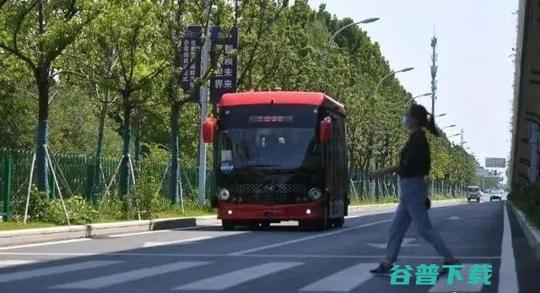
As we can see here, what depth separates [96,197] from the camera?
84.8 feet

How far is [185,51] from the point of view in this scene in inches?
1174

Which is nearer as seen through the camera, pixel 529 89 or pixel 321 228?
pixel 321 228

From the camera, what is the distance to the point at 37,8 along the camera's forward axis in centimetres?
2259

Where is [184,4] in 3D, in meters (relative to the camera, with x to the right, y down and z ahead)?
(-2.78, -4.59, 30.73)

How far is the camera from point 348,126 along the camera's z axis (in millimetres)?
57562

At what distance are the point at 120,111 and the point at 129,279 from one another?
45.6 metres

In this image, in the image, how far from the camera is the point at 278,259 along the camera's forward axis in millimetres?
14008

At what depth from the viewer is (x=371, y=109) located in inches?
2399

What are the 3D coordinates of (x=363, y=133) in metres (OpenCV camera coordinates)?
(6.06, -0.82, 61.62)

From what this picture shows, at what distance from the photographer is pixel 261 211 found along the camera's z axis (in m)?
21.6

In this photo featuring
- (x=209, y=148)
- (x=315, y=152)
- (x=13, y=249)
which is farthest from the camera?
(x=209, y=148)

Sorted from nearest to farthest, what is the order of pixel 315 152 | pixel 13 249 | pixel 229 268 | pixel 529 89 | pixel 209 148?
pixel 229 268
pixel 13 249
pixel 315 152
pixel 529 89
pixel 209 148

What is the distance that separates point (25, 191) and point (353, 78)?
36.7 meters

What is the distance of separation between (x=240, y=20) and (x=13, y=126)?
53.8ft

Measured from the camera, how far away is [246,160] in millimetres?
21797

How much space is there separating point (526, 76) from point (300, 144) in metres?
17.0

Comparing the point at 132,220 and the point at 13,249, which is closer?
the point at 13,249

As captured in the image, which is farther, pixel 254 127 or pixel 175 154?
pixel 175 154

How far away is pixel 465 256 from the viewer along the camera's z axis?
1482cm

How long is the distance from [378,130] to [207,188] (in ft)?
81.7

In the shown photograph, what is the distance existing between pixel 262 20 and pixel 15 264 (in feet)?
74.0

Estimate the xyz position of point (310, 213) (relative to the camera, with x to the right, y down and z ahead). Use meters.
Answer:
(0.91, 1.51, 21.55)
